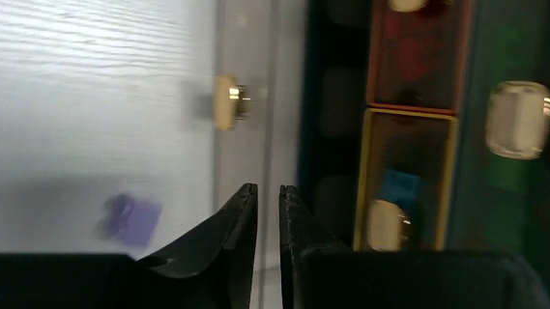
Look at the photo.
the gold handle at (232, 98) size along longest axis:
3.5 cm
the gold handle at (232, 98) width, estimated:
2.4 cm
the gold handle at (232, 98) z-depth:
25.4 cm
